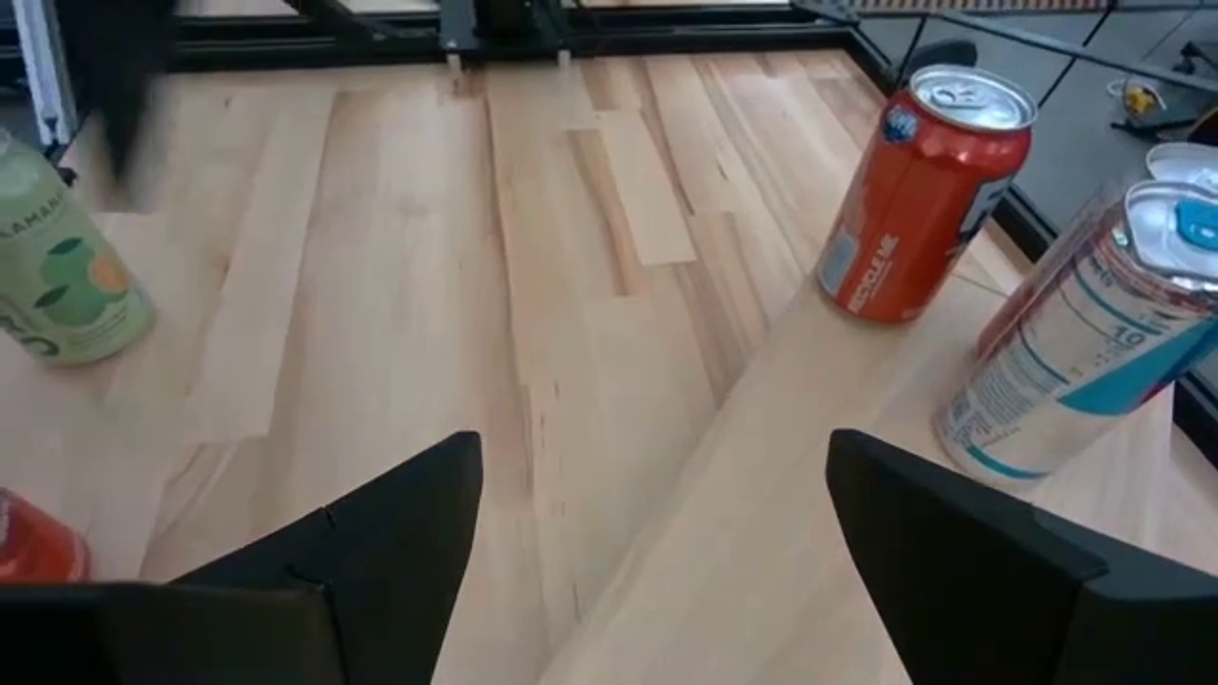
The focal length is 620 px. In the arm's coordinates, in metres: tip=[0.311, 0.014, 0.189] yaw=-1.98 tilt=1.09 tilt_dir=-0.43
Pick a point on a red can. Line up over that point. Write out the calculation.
Red can: pixel (948, 145)
Where the gripper would land: below the picture
Offset right in the picture ≈ 0.138 m
Offset up in the picture ≈ 0.182 m
Picture right, in the arm's axes = (cos(yaw), sin(yaw)) = (cos(-1.98), sin(-1.98)) = (-0.398, -0.917)
Picture up, in the arm's axes = (-sin(yaw), cos(yaw)) = (0.917, -0.398)
Move = offset right × picture right + offset up × picture up = 0.138 × (-0.398, -0.917) + 0.182 × (0.917, -0.398) = (0.112, -0.199) m
Target = tip + move = (0.311, 0.014) + (0.112, -0.199) = (0.423, -0.185) m
Length of the move = √(0.112² + (-0.199)²) = 0.228 m
Lined up before the move (within 0.02 m)? 0.228 ≥ 0.02, so no
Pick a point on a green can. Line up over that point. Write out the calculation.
Green can: pixel (73, 301)
Where the gripper would land: below the picture
Offset right in the picture ≈ -0.289 m
Offset up in the picture ≈ 0.174 m
Picture right, in the arm's axes = (cos(yaw), sin(yaw)) = (cos(-1.98), sin(-1.98)) = (-0.398, -0.917)
Picture up, in the arm's axes = (-sin(yaw), cos(yaw)) = (0.917, -0.398)
Move = offset right × picture right + offset up × picture up = -0.289 × (-0.398, -0.917) + 0.174 × (0.917, -0.398) = (0.275, 0.196) m
Target = tip + move = (0.311, 0.014) + (0.275, 0.196) = (0.586, 0.210) m
Length of the move = √(0.275² + 0.196²) = 0.338 m
Lined up before the move (within 0.02 m)? 0.338 ≥ 0.02, so no
